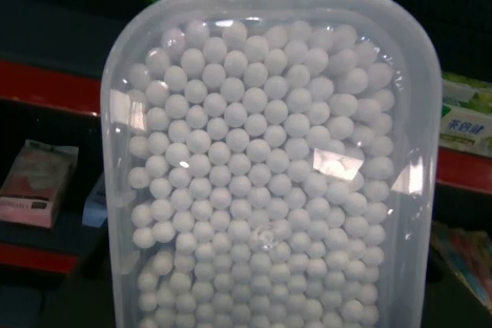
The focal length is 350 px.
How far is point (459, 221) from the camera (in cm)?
89.3
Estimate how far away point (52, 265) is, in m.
0.654
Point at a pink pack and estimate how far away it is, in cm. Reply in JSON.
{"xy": [26, 203], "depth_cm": 67.5}
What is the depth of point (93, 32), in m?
0.406
